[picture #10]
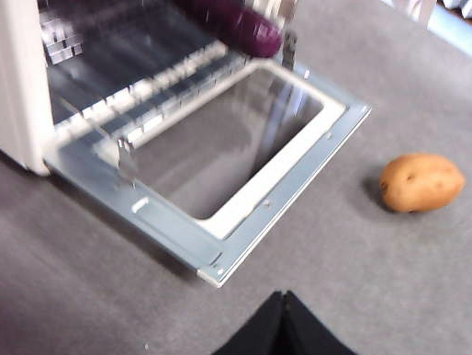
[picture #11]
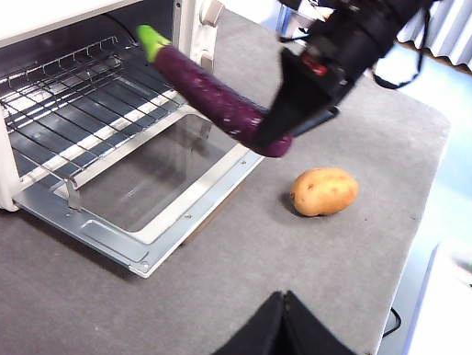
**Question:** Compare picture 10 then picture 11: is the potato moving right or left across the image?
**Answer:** left

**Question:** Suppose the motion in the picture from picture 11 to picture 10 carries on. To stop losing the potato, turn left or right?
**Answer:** right

